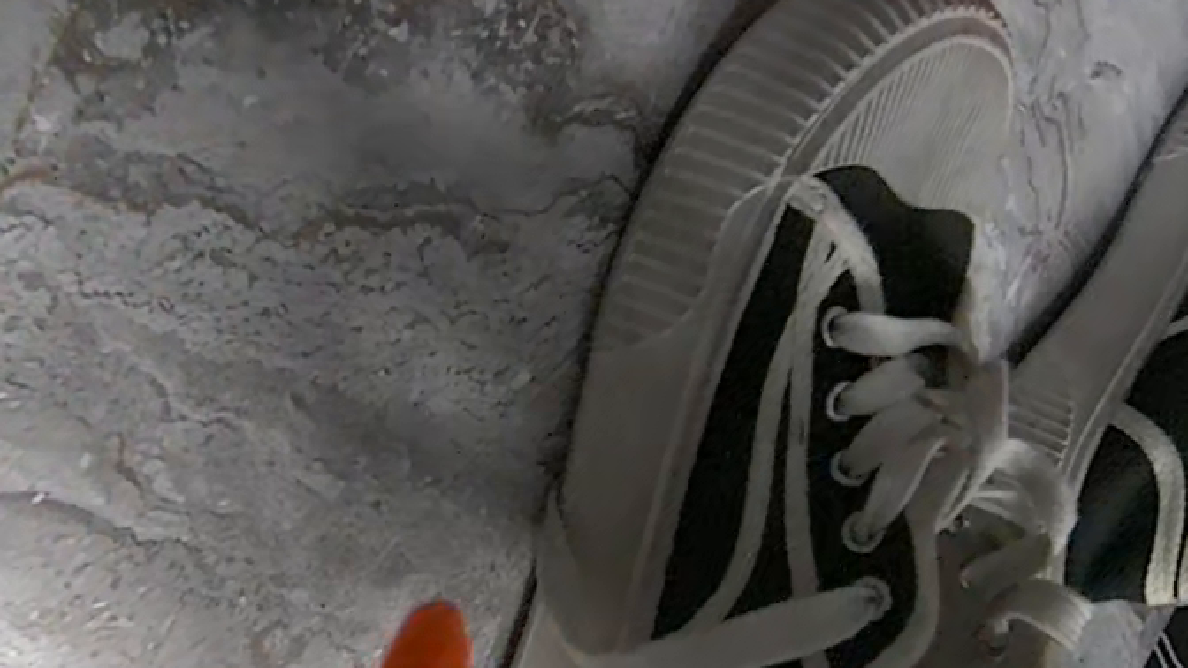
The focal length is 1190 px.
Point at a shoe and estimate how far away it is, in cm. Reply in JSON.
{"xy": [785, 425], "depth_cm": 25.7}
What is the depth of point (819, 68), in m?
0.249
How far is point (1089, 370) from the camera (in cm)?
40.6
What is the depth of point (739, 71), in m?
0.258
